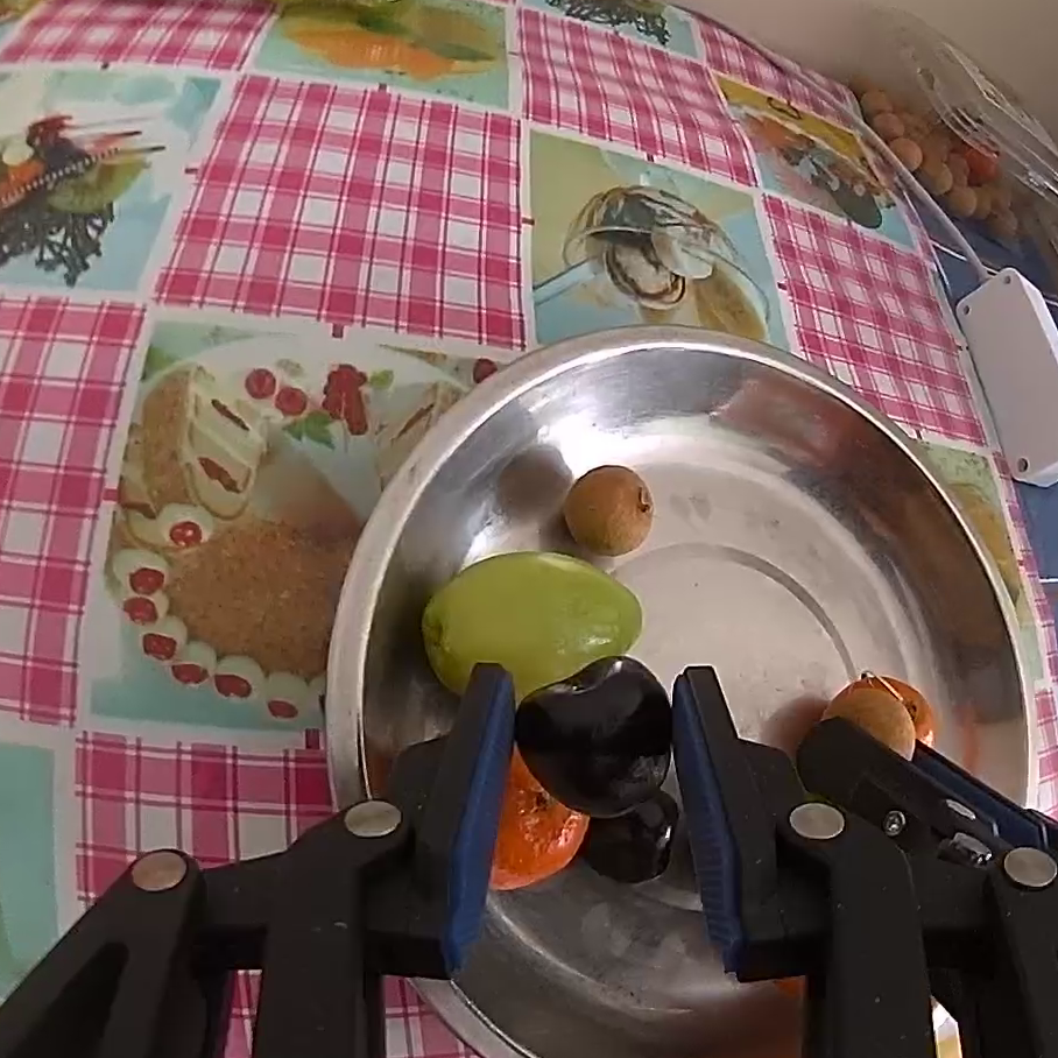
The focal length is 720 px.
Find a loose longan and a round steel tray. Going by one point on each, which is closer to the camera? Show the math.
Loose longan: pixel (606, 509), depth: about 19.6 cm
Round steel tray: pixel (979, 559), depth: about 23.5 cm
Comparison: 19.6 < 23.5
Closer: loose longan
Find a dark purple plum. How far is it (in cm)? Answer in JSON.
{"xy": [597, 746], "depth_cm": 11.4}
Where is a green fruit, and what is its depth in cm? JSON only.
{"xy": [530, 620], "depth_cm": 16.0}
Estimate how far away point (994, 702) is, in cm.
22.4
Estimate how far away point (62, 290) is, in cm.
17.2
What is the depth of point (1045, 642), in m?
0.28
